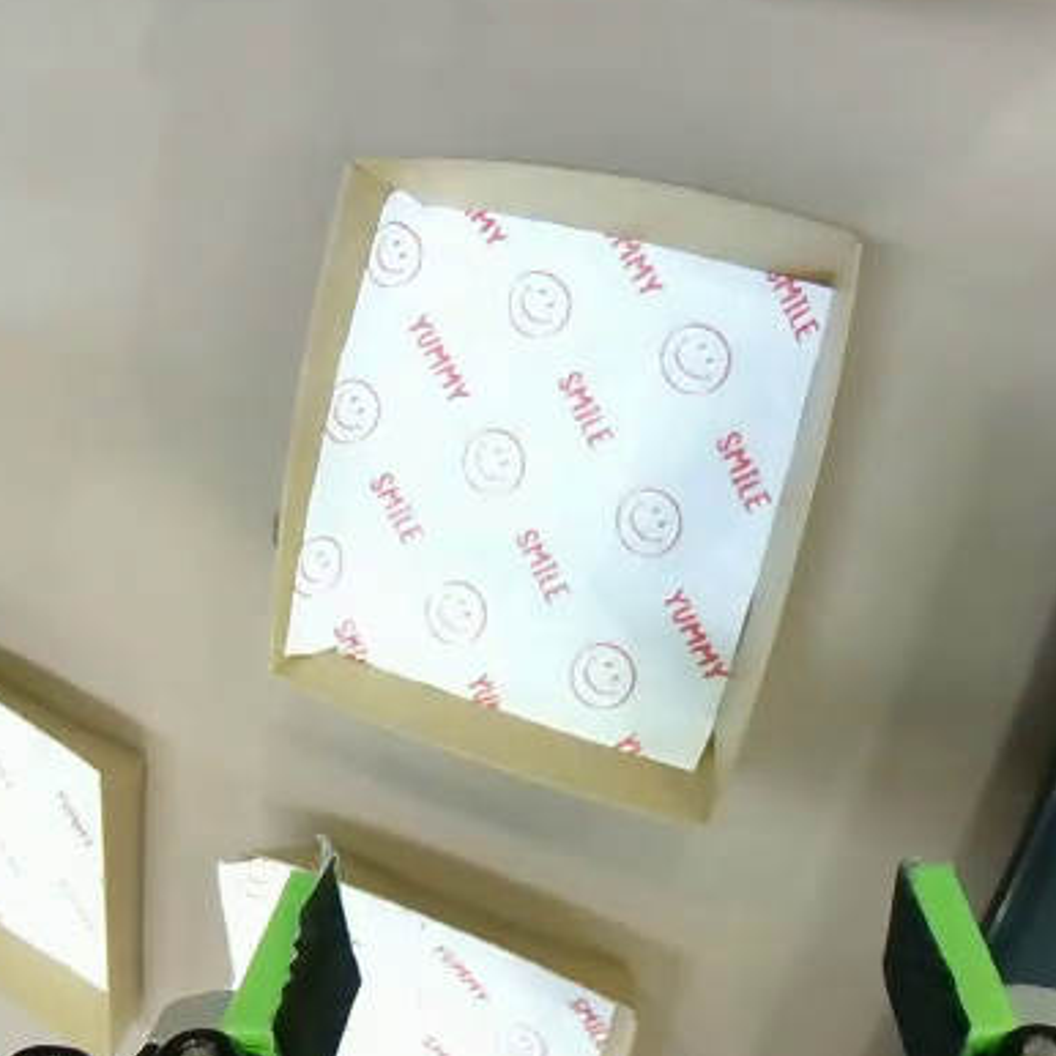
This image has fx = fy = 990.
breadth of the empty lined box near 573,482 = 13 centimetres.
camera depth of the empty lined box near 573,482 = 25 centimetres.
